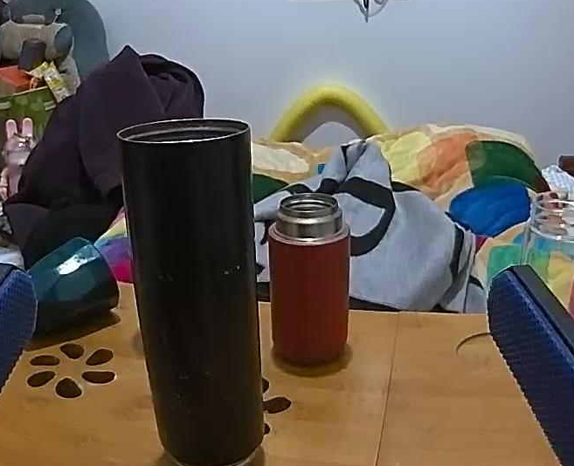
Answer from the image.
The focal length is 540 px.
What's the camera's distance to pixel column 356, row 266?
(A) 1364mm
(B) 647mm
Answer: (B)
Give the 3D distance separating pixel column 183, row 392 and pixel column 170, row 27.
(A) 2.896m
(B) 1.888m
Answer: (B)
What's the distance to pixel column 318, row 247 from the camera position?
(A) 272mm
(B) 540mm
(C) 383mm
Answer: (C)
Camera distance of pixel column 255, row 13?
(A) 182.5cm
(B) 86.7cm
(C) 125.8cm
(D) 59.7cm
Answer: (A)
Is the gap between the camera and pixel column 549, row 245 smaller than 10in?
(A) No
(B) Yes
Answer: (A)
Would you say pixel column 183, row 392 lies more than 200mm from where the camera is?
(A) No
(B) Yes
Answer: (B)
